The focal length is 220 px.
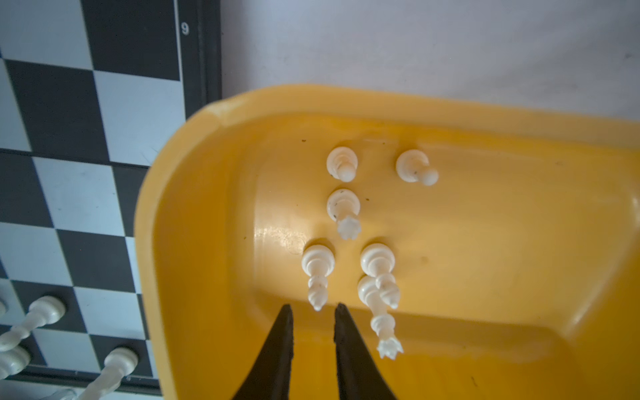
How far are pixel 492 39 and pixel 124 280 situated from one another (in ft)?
0.72

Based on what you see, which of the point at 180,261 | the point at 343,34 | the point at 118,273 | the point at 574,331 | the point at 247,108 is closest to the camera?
the point at 247,108

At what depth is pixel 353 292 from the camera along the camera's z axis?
0.15 metres

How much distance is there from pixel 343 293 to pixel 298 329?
0.136 feet

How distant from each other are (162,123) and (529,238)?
0.658 feet

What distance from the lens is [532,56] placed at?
4.05 inches

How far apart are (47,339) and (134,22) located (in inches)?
7.42

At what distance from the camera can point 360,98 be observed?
1.95 inches

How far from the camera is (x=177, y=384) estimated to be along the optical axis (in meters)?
0.09

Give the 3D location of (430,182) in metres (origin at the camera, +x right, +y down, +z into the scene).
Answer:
(0.052, -0.003, 0.098)

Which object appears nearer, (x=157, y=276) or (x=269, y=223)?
(x=157, y=276)

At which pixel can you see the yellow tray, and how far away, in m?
(485, 242), 0.131 m

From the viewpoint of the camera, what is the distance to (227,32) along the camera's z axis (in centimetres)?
10.3

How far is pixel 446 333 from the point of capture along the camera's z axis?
0.16m

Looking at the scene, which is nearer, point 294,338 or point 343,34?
point 343,34

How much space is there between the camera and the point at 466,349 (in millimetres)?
157

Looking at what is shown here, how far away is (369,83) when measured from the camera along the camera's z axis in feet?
0.36

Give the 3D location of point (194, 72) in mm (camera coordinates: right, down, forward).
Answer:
(-47, -44, 90)

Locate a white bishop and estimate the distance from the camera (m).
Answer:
(317, 274), 0.123 m
